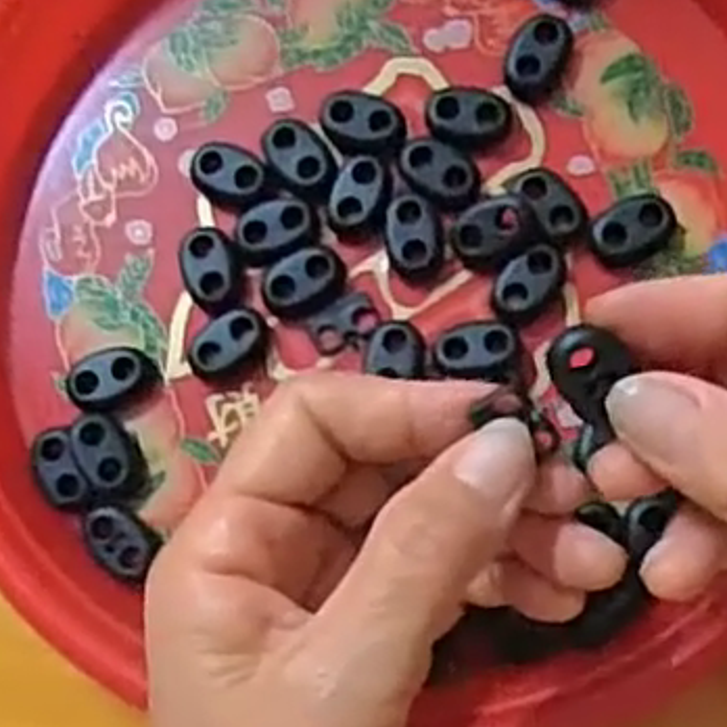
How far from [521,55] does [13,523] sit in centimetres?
17.5

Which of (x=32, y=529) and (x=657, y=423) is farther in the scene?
(x=32, y=529)

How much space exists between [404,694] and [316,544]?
1.70 inches

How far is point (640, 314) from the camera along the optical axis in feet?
0.787

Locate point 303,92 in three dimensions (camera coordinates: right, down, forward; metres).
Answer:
(-0.016, -0.072, 0.346)

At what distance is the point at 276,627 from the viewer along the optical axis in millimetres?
236

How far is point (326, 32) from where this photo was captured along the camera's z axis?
349mm

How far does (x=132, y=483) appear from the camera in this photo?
1.070ft

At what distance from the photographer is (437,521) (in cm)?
22.8

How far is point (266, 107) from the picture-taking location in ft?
1.132

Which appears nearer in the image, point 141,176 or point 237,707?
point 237,707

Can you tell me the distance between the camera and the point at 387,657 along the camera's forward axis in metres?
0.222

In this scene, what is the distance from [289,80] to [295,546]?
5.85 inches

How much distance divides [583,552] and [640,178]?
0.121 metres

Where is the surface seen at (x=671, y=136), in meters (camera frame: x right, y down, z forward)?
(0.079, -0.058, 0.335)

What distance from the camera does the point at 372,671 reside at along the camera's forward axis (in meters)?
0.221

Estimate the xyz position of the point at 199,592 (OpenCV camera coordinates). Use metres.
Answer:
(-0.031, 0.043, 0.239)

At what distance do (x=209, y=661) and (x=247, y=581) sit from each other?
0.055 ft

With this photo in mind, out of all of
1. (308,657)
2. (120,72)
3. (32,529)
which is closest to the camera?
(308,657)

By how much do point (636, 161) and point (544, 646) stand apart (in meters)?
0.125

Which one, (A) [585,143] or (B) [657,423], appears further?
(A) [585,143]

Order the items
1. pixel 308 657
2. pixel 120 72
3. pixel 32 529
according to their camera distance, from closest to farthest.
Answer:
pixel 308 657, pixel 32 529, pixel 120 72

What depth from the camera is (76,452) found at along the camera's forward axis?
0.323 metres
